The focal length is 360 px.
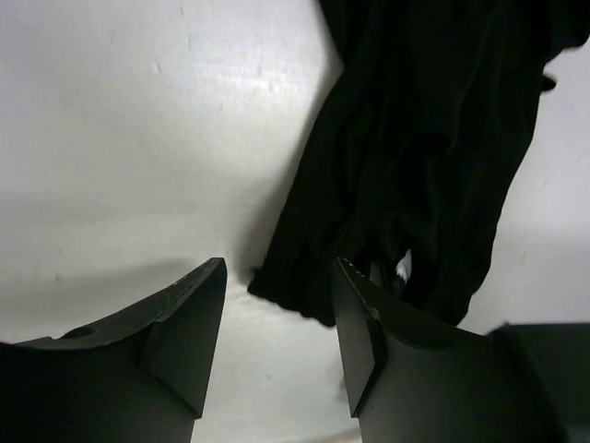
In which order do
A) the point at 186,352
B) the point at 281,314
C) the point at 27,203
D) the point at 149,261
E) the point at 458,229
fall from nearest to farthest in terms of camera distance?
the point at 186,352
the point at 27,203
the point at 149,261
the point at 281,314
the point at 458,229

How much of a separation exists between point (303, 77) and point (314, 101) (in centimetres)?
1.3

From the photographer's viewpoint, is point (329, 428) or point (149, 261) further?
point (329, 428)

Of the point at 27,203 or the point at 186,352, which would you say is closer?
the point at 186,352

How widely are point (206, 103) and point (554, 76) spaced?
0.261 meters

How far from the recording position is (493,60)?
0.209 m

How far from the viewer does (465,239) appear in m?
0.233

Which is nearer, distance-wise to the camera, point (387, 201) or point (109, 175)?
point (109, 175)

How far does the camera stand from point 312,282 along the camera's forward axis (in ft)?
0.628

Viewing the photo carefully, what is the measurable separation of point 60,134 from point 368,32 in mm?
149

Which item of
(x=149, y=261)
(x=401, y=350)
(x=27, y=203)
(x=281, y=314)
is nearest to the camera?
(x=401, y=350)

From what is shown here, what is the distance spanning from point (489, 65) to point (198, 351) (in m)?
0.221

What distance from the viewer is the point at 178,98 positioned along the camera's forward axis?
156 mm

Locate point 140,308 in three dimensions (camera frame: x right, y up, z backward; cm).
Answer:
(-3.8, -2.1, -9.3)

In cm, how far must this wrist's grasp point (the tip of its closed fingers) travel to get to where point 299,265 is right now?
4.3

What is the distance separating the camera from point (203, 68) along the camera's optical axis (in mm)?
158

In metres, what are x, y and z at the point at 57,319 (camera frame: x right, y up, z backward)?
(-0.099, -0.040, -0.152)

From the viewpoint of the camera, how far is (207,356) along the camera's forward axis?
127 millimetres

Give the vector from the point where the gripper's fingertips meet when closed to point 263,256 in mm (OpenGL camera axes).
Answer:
(-8, 1, -38)

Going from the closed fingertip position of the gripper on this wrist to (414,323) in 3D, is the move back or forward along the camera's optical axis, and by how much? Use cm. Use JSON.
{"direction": "back", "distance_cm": 7.1}

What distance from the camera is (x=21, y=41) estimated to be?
13.0cm

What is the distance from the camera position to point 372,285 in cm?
10.9

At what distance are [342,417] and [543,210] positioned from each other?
0.749 ft

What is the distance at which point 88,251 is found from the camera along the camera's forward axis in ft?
0.499

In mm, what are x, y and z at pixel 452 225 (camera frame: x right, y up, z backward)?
(100, 1, -219)

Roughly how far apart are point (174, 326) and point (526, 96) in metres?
0.258

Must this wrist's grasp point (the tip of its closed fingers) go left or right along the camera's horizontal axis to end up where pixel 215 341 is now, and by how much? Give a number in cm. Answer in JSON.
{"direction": "left", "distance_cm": 2.3}
